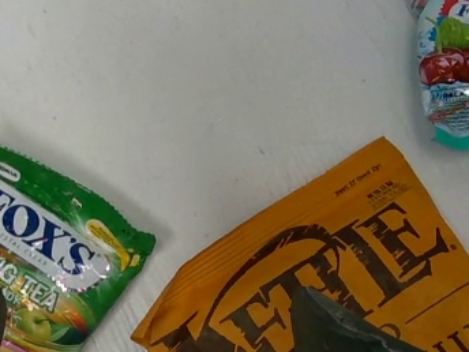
Q1. The green-yellow candy bag at (26,273) is on the left or the right of the end effector?
A1. Easy: left.

Q2. The orange bag at (401,294) is on the left or the right of the end effector?
A2. Easy: right.

Q3. How far is the green-yellow candy bag at (26,273) in front of your fingers, counting only the gripper's forward direction in m?
A3. Approximately 0.093 metres.

